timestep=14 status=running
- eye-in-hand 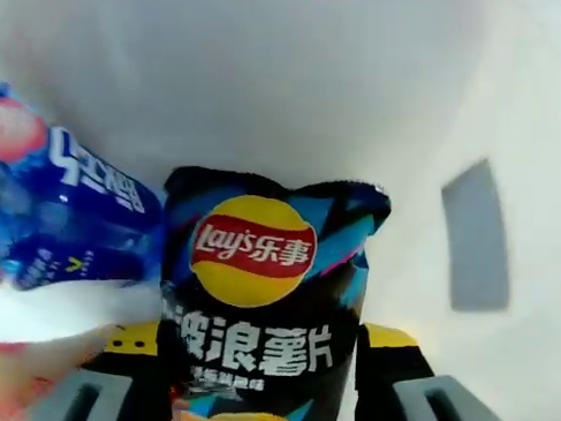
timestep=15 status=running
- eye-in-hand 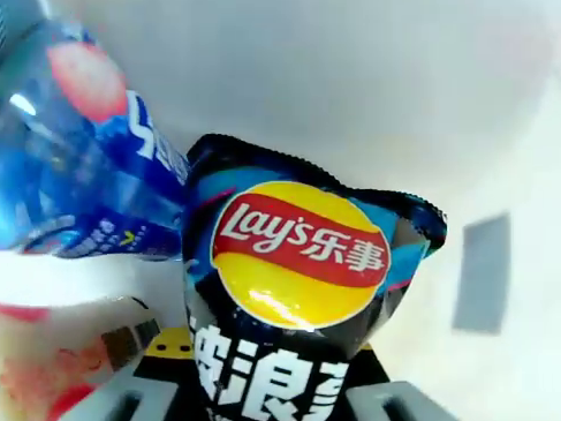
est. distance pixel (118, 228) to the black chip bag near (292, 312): 5.8 centimetres
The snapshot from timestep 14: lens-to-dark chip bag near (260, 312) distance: 8.7 centimetres
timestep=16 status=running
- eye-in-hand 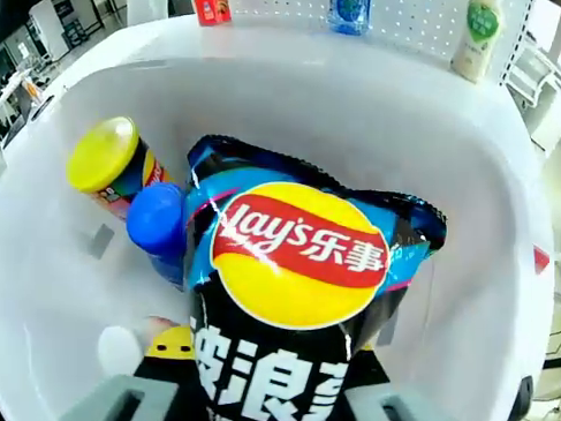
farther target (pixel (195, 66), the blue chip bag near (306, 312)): Pixel (195, 66)
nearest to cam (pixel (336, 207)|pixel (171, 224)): Pixel (336, 207)
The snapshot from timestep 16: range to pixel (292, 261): 6.2 centimetres
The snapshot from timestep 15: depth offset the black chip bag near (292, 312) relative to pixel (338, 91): -5.4 centimetres
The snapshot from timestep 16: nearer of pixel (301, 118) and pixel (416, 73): Pixel (301, 118)
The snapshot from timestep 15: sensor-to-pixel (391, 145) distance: 11.1 centimetres
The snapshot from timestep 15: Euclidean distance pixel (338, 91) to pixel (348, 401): 12.5 centimetres
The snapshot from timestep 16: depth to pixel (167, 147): 21.2 centimetres
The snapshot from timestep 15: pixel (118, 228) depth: 6.5 centimetres
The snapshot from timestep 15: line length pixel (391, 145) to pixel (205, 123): 10.1 centimetres
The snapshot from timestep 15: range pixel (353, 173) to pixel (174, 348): 11.4 centimetres
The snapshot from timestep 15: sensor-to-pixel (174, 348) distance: 7.3 centimetres
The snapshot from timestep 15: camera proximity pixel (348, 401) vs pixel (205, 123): Pixel (348, 401)
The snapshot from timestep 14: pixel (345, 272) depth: 10.1 centimetres
